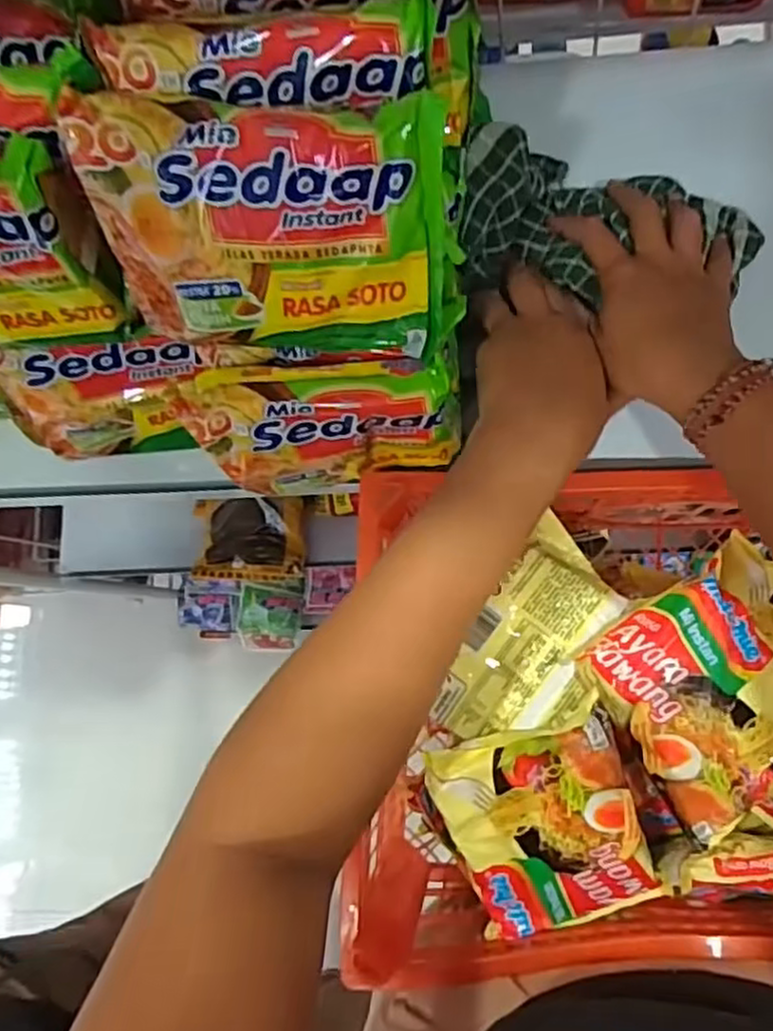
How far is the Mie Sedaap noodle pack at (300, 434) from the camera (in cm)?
37.3
